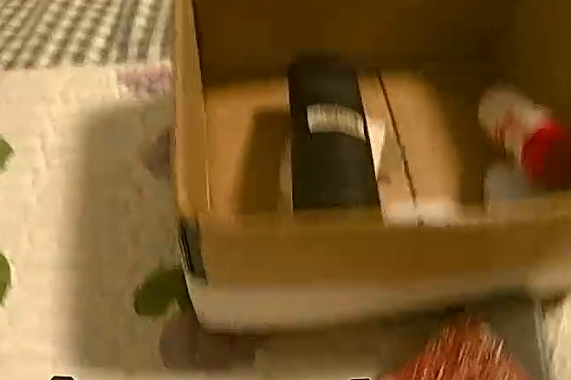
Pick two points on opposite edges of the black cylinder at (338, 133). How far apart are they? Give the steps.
Physical size ≈ 3.8 cm
Edge pixels: (290, 135), (367, 132)
Size in the image = sqrt((367 - 290)^2 + (135 - 132)^2) = 77 px
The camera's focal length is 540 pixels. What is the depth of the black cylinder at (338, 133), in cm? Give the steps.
Distance = focal length * physical size / size in the image = 540 * 3.8 / 77 = 26.6 cm
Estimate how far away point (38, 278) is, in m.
0.272
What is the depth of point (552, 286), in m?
0.217
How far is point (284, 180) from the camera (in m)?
0.291
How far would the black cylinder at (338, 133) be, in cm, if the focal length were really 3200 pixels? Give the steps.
Distance = focal length * physical size / size in the image = 3200 * 3.8 / 77 = 157.9 cm
